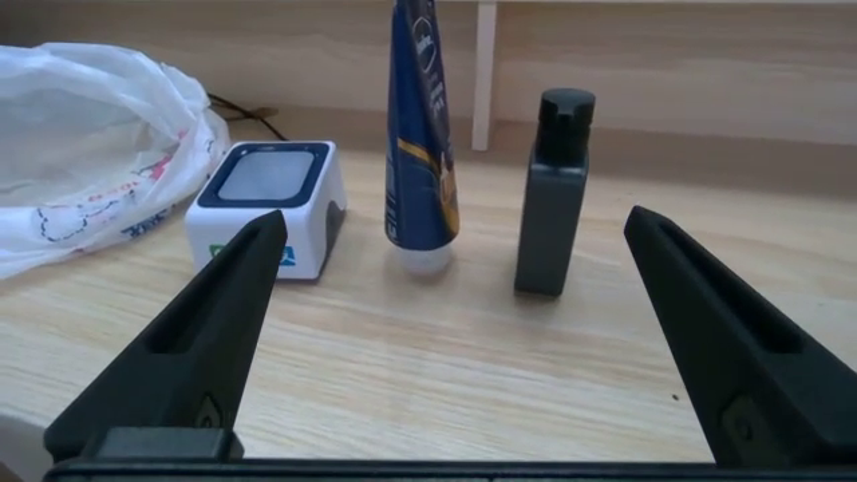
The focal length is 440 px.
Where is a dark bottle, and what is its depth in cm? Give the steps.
Location: (557, 173)
Edges: (527, 187), (582, 196)
Size in the image = sqrt((582 - 527)**2 + (196 - 187)**2) = 56 px
Physical size ~ 3.3 cm
Depth = focal length * physical size / size in the image = 440 * 3.3 / 56 = 25.9 cm
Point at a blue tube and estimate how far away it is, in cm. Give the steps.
Location: (421, 169)
Edges: (388, 137), (449, 137)
Size in the image = 449 - 388 = 61 px
Physical size ~ 4.0 cm
Depth = focal length * physical size / size in the image = 440 * 4.0 / 61 = 28.9 cm
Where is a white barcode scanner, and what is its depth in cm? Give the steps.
Location: (272, 176)
Edges: (188, 210), (346, 210)
Size in the image = 346 - 188 = 158 px
Physical size ~ 12.7 cm
Depth = focal length * physical size / size in the image = 440 * 12.7 / 158 = 35.4 cm
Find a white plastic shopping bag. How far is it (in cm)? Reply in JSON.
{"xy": [114, 135], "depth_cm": 55.2}
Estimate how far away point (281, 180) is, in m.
0.345
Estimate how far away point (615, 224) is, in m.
0.395
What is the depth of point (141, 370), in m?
0.071
